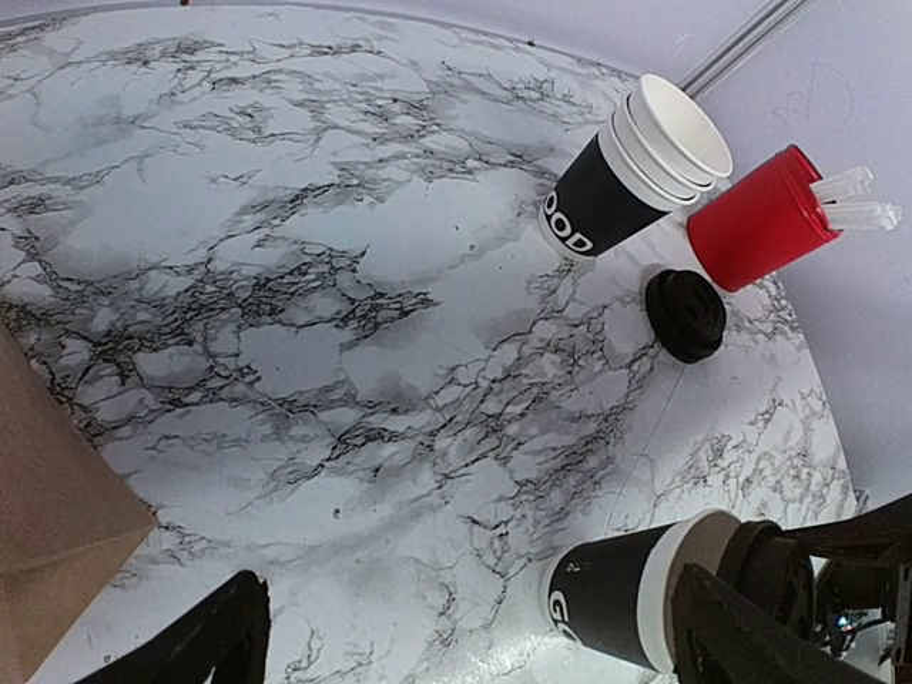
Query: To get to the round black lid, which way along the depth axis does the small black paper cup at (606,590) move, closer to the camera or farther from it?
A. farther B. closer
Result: A. farther
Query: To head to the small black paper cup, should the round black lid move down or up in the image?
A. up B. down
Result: B. down
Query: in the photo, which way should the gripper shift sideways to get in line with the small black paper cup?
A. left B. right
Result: B. right
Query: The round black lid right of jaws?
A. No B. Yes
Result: B. Yes
